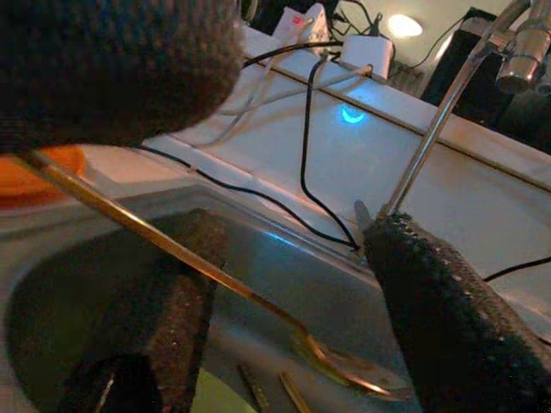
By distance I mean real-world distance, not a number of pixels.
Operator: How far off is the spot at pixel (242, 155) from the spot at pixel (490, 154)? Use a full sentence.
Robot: A straight line from the spot at pixel (490, 154) to the spot at pixel (242, 155) would be 35.5 cm long.
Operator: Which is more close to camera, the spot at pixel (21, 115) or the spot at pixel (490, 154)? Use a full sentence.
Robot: The spot at pixel (21, 115) and the spot at pixel (490, 154) differ in depth, and the closer of them is the spot at pixel (21, 115).
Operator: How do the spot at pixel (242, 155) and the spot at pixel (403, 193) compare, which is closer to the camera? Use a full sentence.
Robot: For the spot at pixel (242, 155) versus the spot at pixel (403, 193), closer to the camera is the spot at pixel (403, 193).
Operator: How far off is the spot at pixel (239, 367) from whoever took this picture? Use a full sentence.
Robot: Seen from the camera, the spot at pixel (239, 367) lies at a depth of 44.7 cm.
